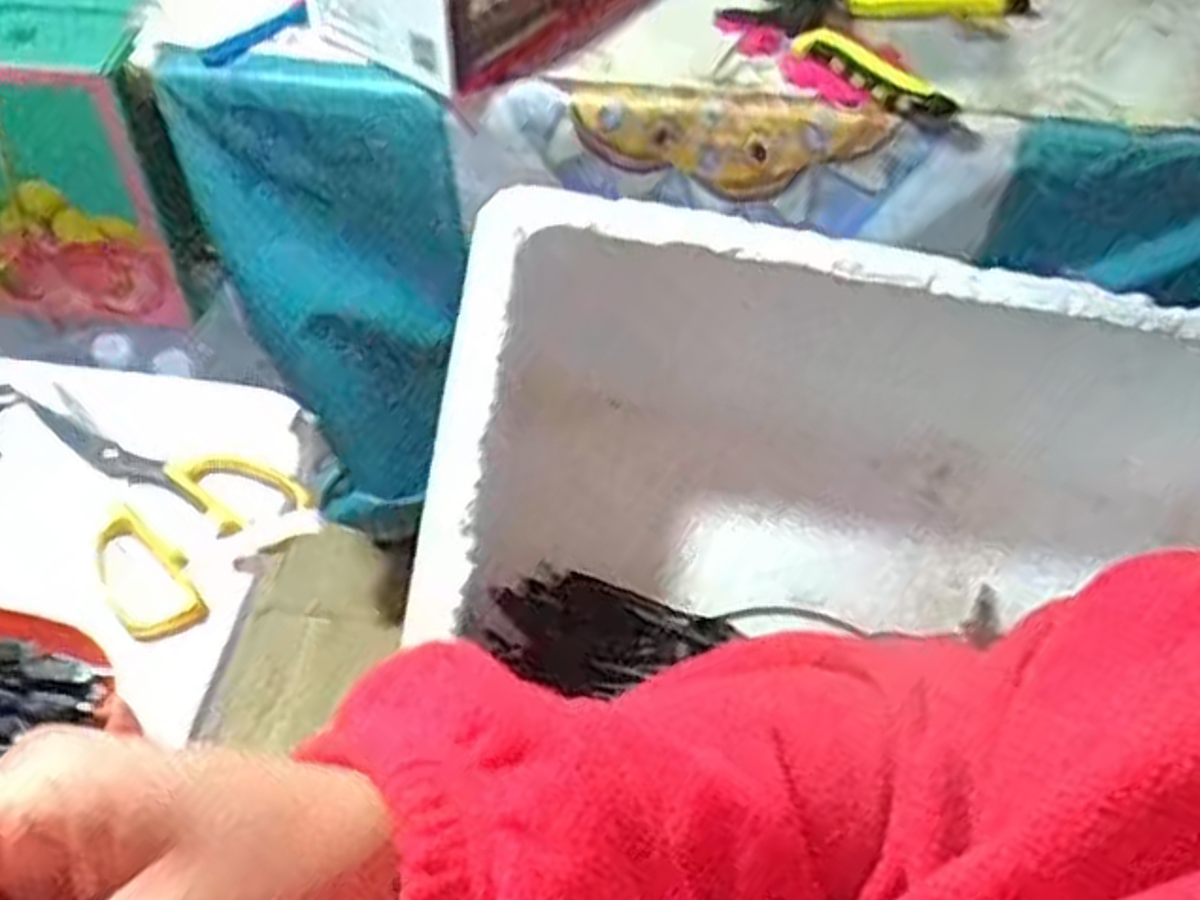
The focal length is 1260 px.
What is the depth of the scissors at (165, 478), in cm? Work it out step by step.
Edges: (2, 361), (311, 525)
Actual size across the view ≈ 16.3 cm
Size in pixels = sqrt((311 - 2)^2 + (525 - 361)^2) = 350 px
Depth = focal length * actual size / size in pixels = 1260 * 16.3 / 350 = 58.7 cm
